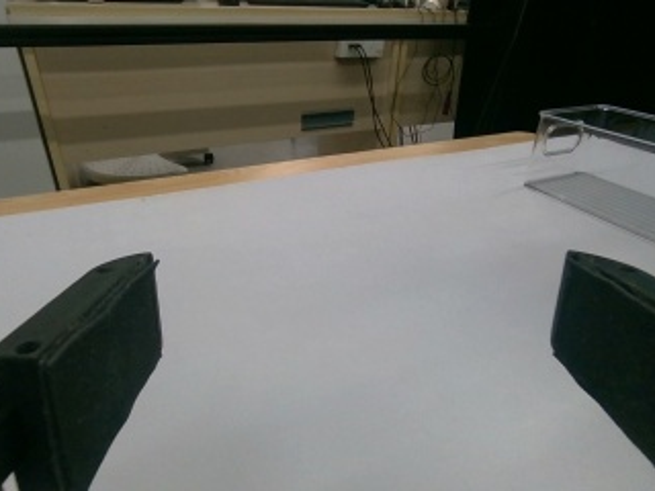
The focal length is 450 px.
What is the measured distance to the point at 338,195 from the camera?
0.419 m

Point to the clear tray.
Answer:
(631,154)

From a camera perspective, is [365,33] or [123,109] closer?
[365,33]

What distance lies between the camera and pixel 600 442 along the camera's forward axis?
0.193m

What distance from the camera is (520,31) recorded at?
1385mm

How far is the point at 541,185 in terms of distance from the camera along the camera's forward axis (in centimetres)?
44.4

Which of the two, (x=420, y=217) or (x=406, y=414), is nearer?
(x=406, y=414)

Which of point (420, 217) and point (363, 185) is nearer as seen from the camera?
point (420, 217)

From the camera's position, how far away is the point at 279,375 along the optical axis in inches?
8.57

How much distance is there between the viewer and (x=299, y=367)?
223 mm

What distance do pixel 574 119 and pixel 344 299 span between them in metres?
0.318

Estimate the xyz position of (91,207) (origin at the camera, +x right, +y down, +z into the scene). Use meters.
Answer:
(-0.203, -0.032, 0.371)

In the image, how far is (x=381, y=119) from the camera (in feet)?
5.621

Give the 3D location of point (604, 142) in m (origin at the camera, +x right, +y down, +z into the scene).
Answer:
(0.230, -0.086, 0.378)

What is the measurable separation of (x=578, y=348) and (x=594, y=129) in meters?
0.360

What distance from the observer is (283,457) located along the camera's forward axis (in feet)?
0.587

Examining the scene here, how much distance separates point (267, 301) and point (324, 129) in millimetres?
1436

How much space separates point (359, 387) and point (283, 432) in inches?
1.71
